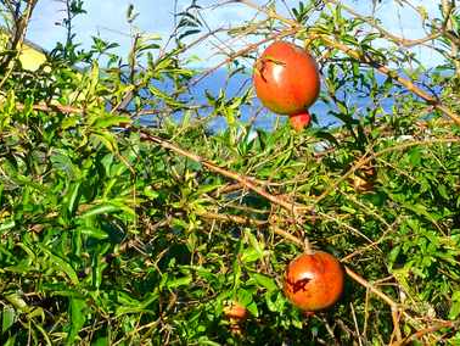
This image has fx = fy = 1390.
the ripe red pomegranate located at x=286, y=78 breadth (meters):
0.07
